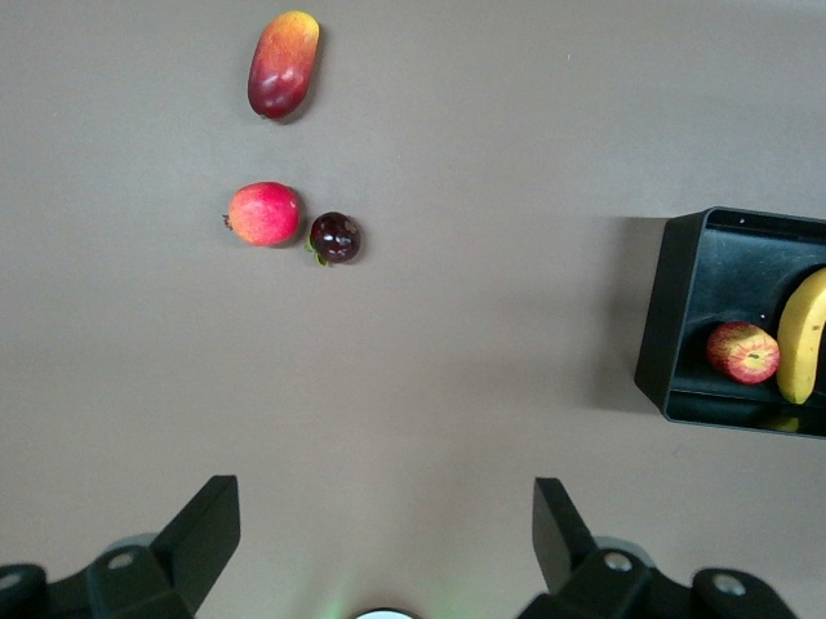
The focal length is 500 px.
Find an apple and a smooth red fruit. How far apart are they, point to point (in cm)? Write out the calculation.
Apple: at (741, 351), depth ≈ 57.7 cm
Smooth red fruit: at (288, 41), depth ≈ 54.3 cm
Offset across the image ≈ 62.0 cm
Depth offset = 57.7 - 54.3 = 3.4 cm
Total distance = √(offset across the image² + depth offset²) = √(62.0² + 3.4²) = 62.1 cm
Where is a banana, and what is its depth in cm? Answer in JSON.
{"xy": [804, 312], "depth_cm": 60.6}
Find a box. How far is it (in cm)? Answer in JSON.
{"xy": [732, 265], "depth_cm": 63.2}
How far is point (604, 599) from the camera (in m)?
0.091
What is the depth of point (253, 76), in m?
0.552
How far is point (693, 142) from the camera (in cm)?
60.7
